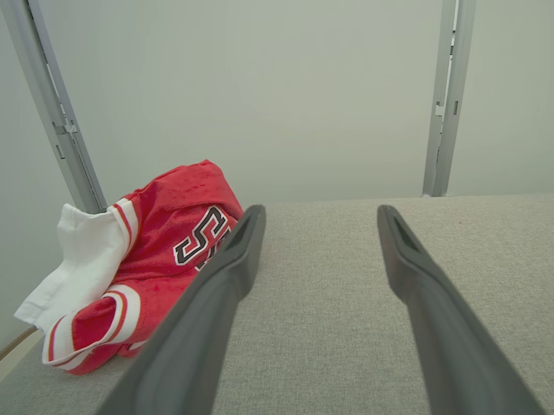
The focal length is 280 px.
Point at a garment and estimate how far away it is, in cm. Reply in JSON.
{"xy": [142, 259], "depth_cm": 27.6}
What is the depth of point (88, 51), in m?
0.675
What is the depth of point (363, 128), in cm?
74.7
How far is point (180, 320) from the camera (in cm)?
6.4
